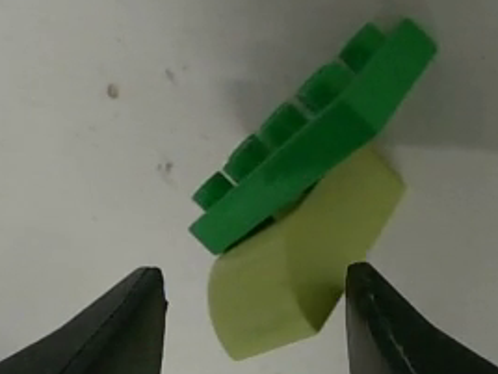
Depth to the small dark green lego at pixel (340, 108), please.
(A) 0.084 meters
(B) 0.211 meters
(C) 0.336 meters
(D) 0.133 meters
D
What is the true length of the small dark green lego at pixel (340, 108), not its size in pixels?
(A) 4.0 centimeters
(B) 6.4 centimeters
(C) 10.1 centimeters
B
